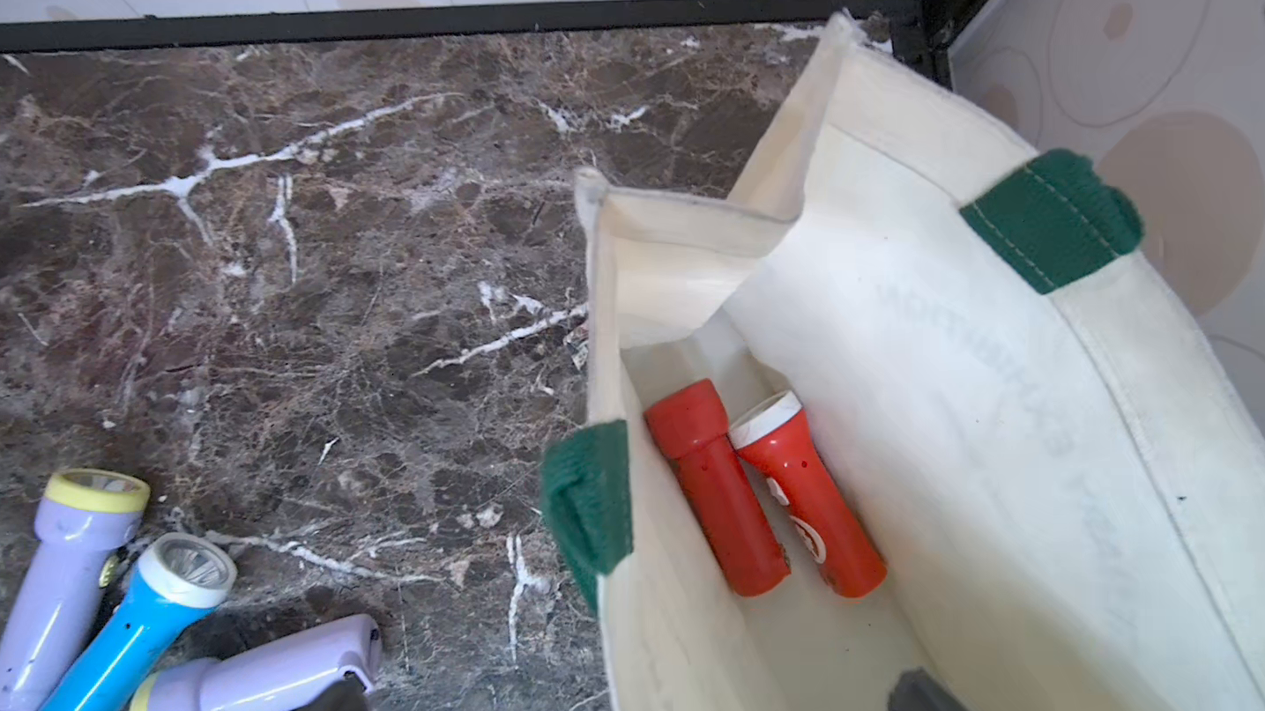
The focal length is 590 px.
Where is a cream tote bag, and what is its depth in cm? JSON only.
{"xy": [915, 271], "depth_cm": 24.6}
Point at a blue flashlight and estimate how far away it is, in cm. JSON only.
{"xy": [181, 580], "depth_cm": 32.1}
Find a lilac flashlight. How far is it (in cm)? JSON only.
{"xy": [93, 506], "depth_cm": 32.5}
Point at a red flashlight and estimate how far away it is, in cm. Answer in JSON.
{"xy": [768, 436], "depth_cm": 34.2}
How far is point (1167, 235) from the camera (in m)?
0.317
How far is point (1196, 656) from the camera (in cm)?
20.3
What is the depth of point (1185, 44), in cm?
30.1
